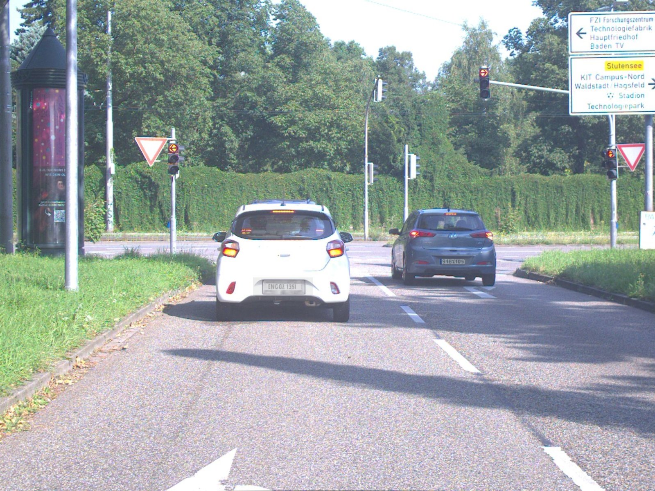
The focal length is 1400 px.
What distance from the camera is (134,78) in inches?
2674

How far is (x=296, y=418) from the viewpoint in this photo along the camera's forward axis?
983 centimetres

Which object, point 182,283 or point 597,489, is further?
point 182,283

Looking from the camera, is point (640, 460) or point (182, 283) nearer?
point (640, 460)

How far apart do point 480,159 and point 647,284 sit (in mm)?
50844

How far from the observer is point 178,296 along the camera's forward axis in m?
21.3

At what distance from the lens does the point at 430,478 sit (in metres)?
7.79

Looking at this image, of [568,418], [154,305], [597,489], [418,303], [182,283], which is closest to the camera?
[597,489]

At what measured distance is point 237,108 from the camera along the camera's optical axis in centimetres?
7495

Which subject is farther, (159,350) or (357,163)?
(357,163)

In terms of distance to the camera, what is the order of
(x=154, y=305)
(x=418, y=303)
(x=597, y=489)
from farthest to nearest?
(x=418, y=303) > (x=154, y=305) > (x=597, y=489)

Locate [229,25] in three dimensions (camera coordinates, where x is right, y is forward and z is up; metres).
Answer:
(-5.28, 75.71, 11.83)

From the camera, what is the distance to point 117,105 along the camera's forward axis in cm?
7078

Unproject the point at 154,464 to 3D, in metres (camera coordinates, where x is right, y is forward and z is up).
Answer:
(-0.99, 8.02, -1.24)

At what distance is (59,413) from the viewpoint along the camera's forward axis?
10.0m

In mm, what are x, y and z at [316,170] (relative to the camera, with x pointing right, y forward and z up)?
(-567, 69923, 3718)

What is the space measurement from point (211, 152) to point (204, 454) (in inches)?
2674

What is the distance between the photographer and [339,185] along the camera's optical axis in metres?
69.4

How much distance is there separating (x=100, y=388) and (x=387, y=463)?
12.6 ft

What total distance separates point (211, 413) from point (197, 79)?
59345mm

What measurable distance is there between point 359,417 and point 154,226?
59.2 metres

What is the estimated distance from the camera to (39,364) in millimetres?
11320

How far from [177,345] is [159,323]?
266 centimetres
